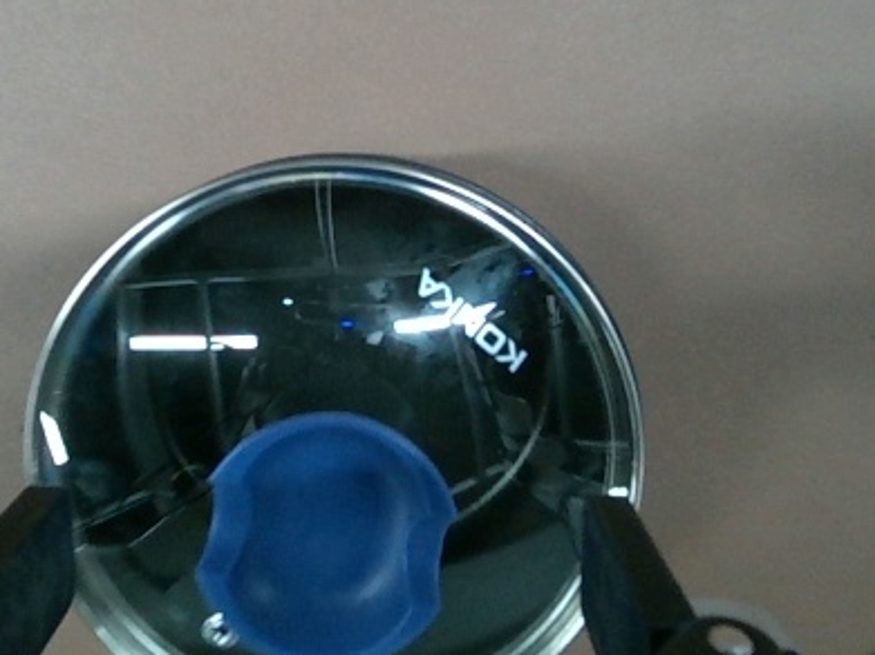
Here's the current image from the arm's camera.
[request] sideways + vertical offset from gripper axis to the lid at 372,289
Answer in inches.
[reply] Move 0.3 in to the right and 1.4 in up.
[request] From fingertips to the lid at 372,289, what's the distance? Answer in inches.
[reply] 3.5 in from the fingertips.
